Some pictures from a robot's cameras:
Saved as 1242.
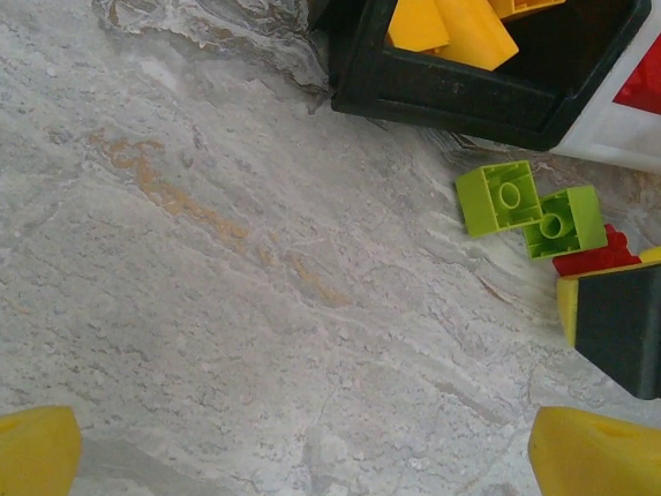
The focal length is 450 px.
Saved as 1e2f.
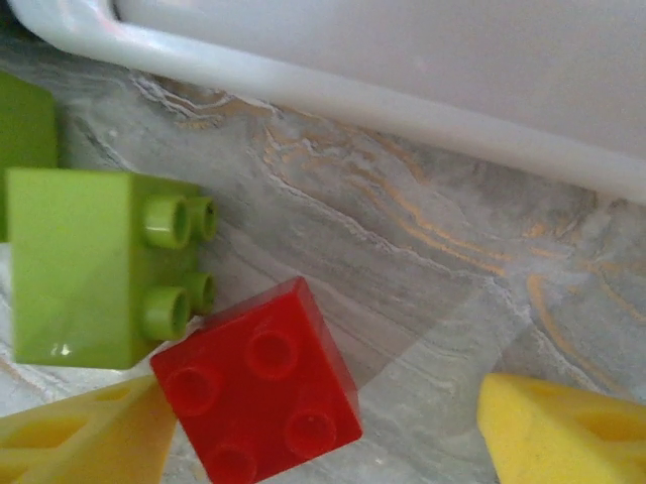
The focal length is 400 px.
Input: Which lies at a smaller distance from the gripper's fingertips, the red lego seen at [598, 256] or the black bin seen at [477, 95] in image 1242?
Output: black bin
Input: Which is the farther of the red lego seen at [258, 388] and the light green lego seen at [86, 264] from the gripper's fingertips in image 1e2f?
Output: light green lego
